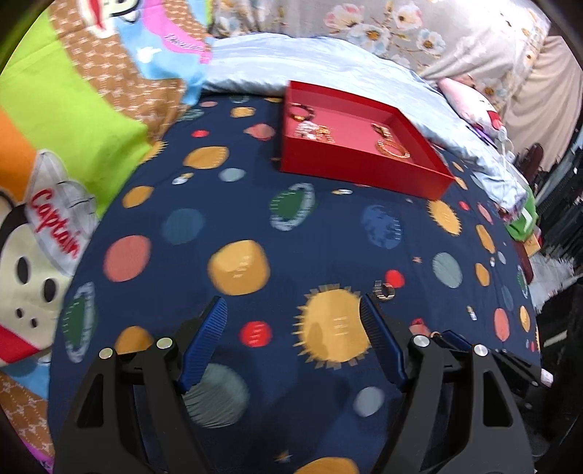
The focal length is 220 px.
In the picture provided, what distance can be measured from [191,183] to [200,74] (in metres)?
0.288

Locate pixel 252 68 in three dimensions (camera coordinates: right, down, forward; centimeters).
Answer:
(-8.9, -37.9, 39.4)

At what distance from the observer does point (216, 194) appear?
0.714 ft

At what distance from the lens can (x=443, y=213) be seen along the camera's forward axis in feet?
0.903

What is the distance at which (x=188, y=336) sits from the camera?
7.7 cm

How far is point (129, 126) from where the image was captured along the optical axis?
20.5 centimetres

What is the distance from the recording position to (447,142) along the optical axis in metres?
0.430

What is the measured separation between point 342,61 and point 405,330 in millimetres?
954

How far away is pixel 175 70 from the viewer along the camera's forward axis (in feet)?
0.913

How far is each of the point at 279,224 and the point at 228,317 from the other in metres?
0.097

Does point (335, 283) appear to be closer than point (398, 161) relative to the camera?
Yes

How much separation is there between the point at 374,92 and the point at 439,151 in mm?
220

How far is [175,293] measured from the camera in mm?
154

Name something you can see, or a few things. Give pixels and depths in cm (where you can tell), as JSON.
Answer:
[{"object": "colourful monkey-print quilt", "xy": [54, 156]}, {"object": "pale blue pillow", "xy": [328, 62], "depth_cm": 59.7}, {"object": "red tray", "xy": [350, 171], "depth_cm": 24.9}]

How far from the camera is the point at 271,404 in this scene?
0.402 ft

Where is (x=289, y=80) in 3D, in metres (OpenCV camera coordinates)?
(-0.005, -0.320, 0.378)

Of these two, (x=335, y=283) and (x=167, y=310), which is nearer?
(x=167, y=310)

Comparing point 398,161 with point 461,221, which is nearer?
point 398,161
